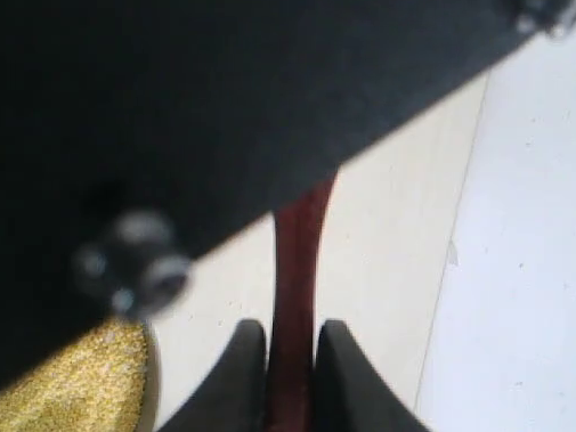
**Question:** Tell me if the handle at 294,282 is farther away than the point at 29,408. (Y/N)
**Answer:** N

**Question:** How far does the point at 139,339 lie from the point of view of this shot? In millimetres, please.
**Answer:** Somewhere near 232 mm.

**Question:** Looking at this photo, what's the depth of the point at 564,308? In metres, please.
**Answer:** 0.440 m or so.

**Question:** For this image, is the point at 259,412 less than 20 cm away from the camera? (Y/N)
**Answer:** Y

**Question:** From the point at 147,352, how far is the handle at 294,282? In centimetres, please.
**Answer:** 15.4 cm

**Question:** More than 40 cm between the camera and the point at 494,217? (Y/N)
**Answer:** Y

